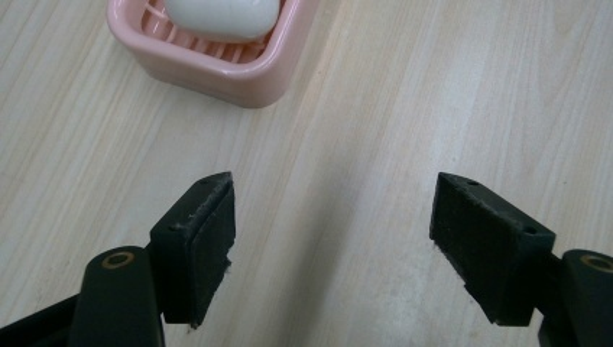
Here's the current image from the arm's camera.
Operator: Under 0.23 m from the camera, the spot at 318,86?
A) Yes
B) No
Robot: A
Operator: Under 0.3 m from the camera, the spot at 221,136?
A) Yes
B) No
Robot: A
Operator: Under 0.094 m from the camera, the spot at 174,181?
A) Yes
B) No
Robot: B
